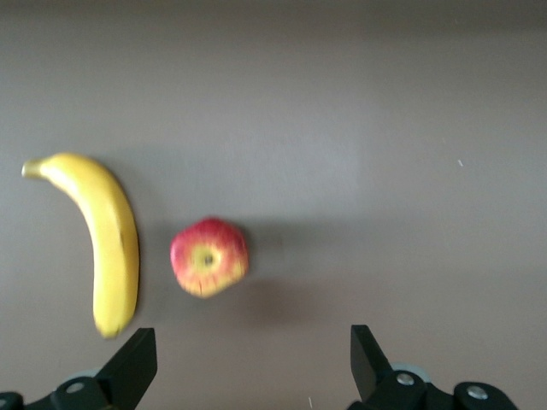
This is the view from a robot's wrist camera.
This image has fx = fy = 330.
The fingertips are 17.9 centimeters off the table.
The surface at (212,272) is 5.6 centimeters above the table.
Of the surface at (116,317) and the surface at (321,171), the surface at (116,317) is higher.
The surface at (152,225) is 0.0 centimeters above the table.
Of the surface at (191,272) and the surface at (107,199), the surface at (107,199) is lower.
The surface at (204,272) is 5.6 centimeters above the table.
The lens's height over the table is 34.1 centimeters.
